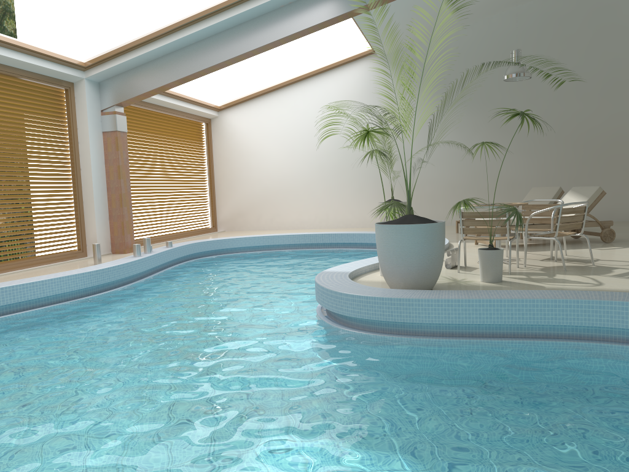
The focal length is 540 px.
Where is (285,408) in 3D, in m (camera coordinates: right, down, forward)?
(-0.17, 0.99, 3.13)

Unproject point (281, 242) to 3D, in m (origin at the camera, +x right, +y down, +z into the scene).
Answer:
(-0.70, 0.14, 11.63)

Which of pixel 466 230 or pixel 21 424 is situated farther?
pixel 466 230

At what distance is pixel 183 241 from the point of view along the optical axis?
39.6ft

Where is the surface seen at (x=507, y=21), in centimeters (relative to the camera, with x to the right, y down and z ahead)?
(439, -489, 1241)

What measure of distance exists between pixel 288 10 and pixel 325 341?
6.11 metres

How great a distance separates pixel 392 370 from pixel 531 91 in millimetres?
10624

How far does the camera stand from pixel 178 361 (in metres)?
4.11

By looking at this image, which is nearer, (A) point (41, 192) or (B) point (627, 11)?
(A) point (41, 192)

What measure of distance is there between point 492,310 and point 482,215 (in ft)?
6.35

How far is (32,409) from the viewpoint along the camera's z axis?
329 centimetres

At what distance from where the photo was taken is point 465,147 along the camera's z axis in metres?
12.9

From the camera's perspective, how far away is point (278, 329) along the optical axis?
195 inches

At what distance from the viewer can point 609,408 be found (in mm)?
2940

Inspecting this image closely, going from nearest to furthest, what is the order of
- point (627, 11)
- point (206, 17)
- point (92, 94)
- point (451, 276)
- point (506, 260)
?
point (451, 276) < point (506, 260) < point (206, 17) < point (92, 94) < point (627, 11)

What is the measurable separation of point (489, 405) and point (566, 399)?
45 centimetres

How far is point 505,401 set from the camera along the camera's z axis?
309 centimetres

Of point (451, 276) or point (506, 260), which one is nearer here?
point (451, 276)

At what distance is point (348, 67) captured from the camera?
44.1 feet

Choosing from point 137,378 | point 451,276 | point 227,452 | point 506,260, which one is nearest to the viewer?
point 227,452

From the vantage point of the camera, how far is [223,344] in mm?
4530

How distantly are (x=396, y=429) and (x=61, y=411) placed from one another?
197 centimetres

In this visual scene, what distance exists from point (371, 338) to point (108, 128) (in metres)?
7.16
